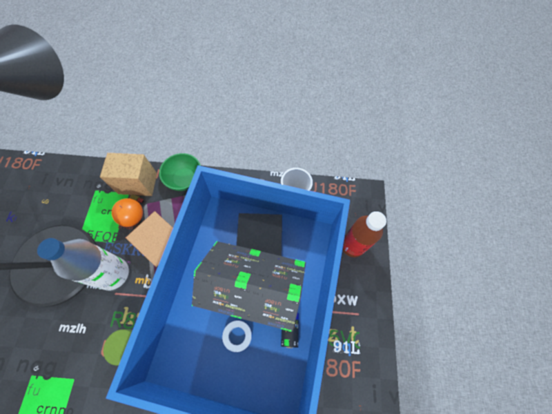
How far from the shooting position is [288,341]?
552mm

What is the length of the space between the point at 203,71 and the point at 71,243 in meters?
1.73

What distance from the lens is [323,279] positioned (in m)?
0.60

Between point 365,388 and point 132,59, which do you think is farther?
point 132,59

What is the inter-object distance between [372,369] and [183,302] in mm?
383

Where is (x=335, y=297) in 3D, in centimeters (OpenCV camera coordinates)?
(12.2, 18.5, 61.9)

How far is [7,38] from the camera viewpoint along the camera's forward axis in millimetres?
448

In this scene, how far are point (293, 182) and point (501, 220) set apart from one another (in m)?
1.46

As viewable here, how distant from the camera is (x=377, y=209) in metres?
0.70

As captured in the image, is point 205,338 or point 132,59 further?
point 132,59

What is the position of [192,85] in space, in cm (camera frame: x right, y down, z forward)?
(-51.9, -75.0, 188.3)

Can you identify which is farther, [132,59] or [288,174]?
[132,59]

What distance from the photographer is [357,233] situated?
1.820ft

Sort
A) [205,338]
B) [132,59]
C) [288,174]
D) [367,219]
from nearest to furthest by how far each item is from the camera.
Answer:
[367,219] → [205,338] → [288,174] → [132,59]

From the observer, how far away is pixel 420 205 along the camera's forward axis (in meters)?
1.61

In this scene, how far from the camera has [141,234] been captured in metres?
0.62

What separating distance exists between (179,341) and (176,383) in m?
0.07

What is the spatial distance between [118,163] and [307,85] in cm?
153.5

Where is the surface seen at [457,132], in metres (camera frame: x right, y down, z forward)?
(1.072, -0.443, 1.800)

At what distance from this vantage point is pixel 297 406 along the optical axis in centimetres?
54.2

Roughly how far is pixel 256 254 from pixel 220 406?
0.26 meters

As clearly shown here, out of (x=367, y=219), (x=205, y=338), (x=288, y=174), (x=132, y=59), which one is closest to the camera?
(x=367, y=219)

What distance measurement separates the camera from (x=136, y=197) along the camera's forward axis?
681 millimetres
